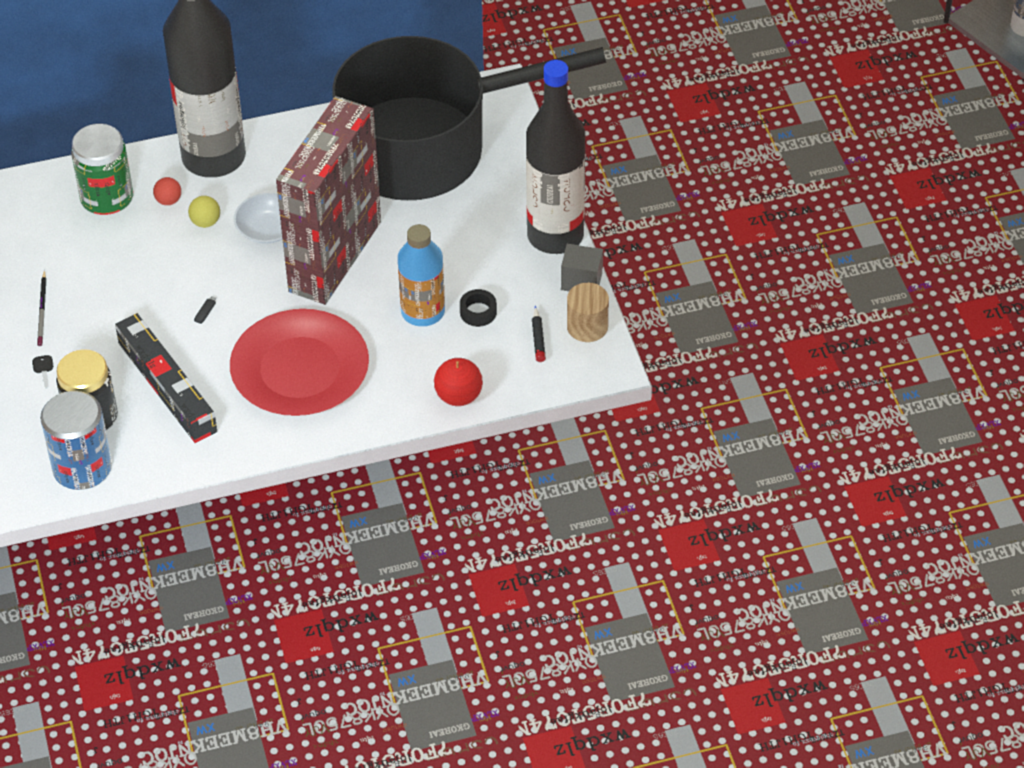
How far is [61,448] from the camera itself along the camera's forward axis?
10.959ft

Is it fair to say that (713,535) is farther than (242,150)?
Yes

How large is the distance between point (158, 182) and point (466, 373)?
1.777ft

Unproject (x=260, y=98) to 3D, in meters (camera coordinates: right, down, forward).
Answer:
(-0.375, -0.426, 4.139)

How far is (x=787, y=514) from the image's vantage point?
4.368 m

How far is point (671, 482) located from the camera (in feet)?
14.471

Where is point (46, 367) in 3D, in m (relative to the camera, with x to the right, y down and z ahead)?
(-0.592, -0.021, 3.529)

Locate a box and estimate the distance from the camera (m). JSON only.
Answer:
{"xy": [329, 200], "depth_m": 3.484}

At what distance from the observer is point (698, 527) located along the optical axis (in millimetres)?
4354

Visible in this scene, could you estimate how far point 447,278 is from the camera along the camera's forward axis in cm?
362.1

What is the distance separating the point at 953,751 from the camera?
408.9cm

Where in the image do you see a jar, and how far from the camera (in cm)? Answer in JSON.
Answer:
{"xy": [101, 169], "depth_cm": 362.7}

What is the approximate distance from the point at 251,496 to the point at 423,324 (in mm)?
924

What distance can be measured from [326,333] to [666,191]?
1386 mm

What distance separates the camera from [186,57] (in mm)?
3570

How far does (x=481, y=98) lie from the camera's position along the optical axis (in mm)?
3674

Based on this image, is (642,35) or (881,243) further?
(642,35)

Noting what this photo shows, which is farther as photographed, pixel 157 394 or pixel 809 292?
pixel 809 292

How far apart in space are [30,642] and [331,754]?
1.671ft
